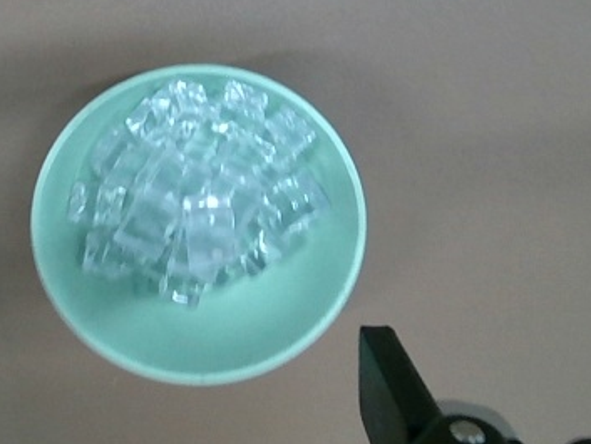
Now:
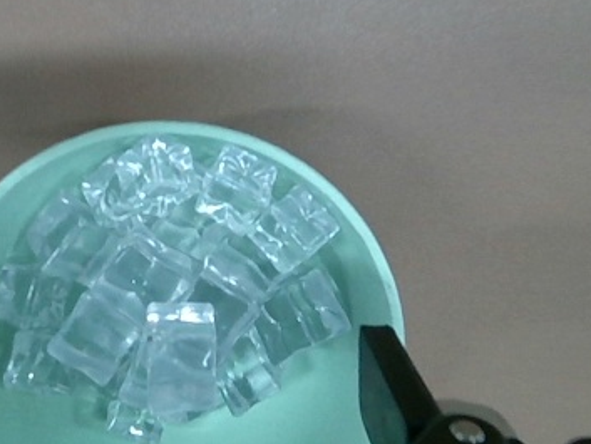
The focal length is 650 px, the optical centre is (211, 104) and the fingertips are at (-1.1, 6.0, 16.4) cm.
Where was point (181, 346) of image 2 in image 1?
[209, 225]
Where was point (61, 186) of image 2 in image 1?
[111, 123]
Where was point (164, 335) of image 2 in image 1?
[196, 219]
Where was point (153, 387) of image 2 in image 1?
[191, 261]
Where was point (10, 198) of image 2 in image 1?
[76, 135]
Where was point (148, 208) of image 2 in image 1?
[176, 132]
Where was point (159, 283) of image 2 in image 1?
[189, 185]
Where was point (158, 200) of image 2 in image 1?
[183, 124]
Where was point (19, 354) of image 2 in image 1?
[91, 248]
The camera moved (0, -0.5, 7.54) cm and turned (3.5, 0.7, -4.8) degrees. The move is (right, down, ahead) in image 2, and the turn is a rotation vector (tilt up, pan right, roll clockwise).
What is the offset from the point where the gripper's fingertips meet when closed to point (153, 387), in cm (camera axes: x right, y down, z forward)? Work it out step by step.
In image 1: (191, 261)
Lens distortion: small
Corrected for the turn = (191, 261) rotated by (-3.5, -0.7, 4.8) degrees = (168, 301)
Parallax in y = 301 − 387 = -86 px
Pixels from centre = 301 − 104 = 197 px
Depth = (focal length × move down − pixels from centre × move ahead) / parallax = (650 × (-0.5) − 197 × 7.54) / (-86) = (-325 − 1485.38) / (-86) = -1810.38 / (-86) = 21.1 cm
Right of the camera = (x − centre x) × depth / focal length = (153 − 211) × 21.1 / 650 = -1.9 cm
Down from the camera = (y − centre y) × depth / focal length = (387 − 104) × 21.1 / 650 = 9.2 cm
From the fingertips = (right, down, depth) − fingertips = (-1.9, 9.2, 21.1) − (-1.1, 6.0, 16.4) = (-0.8, 3.2, 4.7) cm
Between the fingers? no
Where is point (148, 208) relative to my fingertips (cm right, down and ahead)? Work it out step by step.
In image 1: (176, 132)
Lens distortion: small
Corrected for the turn = (176, 132) rotated by (-3.5, -0.7, 4.8) degrees = (164, 169)
Parallax in y = 169 − 208 = -39 px
Pixels from centre = 169 − 104 = 65 px
Depth = (focal length × move down − pixels from centre × move ahead) / parallax = (650 × (-0.5) − 65 × 7.54) / (-39) = (-325 − 490.1) / (-39) = -815.1 / (-39) = 20.9 cm
Right of the camera = (x − centre x) × depth / focal length = (148 − 211) × 20.9 / 650 = -2.0 cm
Down from the camera = (y − centre y) × depth / focal length = (208 − 104) × 20.9 / 650 = 3.3 cm
From the fingertips = (right, down, depth) − fingertips = (-2.0, 3.3, 20.9) − (-1.1, 6.0, 16.4) = (-0.9, -2.7, 4.5) cm
Between the fingers? no
